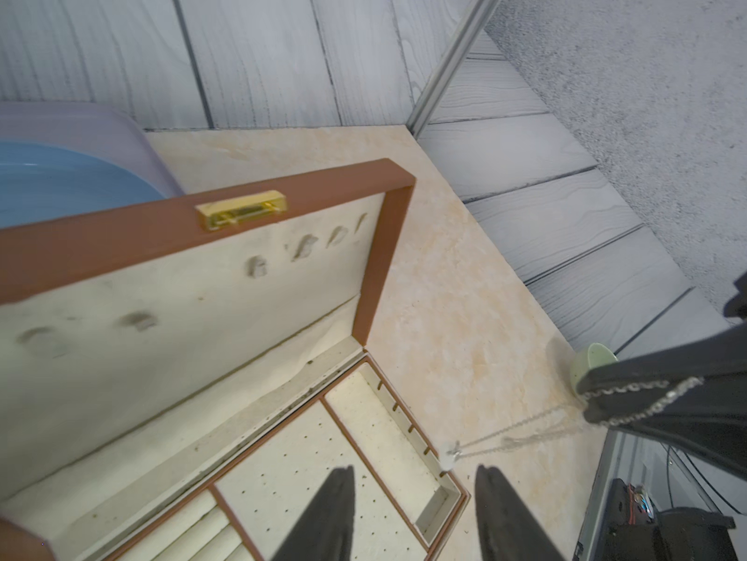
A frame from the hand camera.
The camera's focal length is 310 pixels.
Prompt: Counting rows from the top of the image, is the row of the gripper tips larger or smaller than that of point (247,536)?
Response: Smaller

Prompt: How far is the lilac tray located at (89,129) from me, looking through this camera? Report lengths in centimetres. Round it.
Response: About 32 cm

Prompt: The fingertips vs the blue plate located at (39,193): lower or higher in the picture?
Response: Lower

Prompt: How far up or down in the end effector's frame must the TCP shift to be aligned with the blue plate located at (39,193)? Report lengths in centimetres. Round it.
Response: 4 cm up

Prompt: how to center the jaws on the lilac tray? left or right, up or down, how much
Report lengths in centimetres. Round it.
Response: 32 cm to the left; 9 cm up

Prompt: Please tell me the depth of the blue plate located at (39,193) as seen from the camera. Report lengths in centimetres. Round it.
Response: About 27 cm

